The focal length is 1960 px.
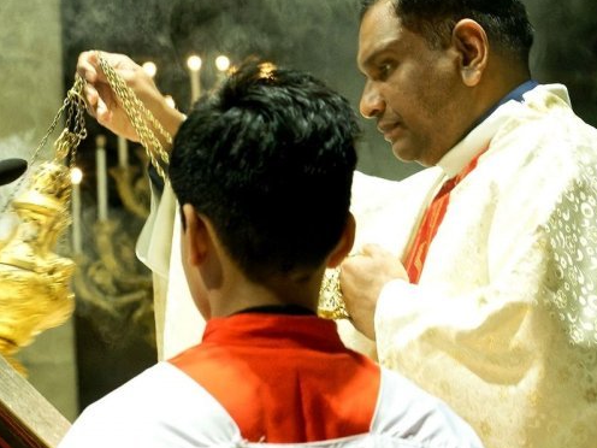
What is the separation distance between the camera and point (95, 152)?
810cm

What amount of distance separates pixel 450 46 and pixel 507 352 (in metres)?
0.60

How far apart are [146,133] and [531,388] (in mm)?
865

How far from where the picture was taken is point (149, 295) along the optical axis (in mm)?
7807

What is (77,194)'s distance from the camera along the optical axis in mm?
7554

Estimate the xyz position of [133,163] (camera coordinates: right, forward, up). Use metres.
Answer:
(-0.69, 8.14, 0.25)

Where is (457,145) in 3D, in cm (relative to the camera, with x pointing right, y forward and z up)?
(25, 306, 12)

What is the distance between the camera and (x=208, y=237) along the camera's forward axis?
1880 millimetres

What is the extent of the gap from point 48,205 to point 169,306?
0.30 metres

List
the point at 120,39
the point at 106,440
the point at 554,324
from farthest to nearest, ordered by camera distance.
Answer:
the point at 120,39, the point at 554,324, the point at 106,440

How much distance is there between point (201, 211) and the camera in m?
1.86

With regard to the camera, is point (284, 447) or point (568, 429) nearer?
point (284, 447)

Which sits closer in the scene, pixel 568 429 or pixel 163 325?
pixel 568 429

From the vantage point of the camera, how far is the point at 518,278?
269 cm

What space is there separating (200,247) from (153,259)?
161 cm

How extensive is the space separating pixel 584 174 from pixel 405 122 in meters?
0.35

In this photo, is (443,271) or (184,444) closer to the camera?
(184,444)

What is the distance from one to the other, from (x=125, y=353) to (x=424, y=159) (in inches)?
196

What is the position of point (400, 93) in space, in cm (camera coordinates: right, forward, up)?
(16, 307, 20)

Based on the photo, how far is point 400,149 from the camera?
310cm

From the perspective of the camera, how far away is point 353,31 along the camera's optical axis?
8.13 meters

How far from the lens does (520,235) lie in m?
2.75

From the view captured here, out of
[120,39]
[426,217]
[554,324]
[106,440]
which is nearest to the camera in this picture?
[106,440]
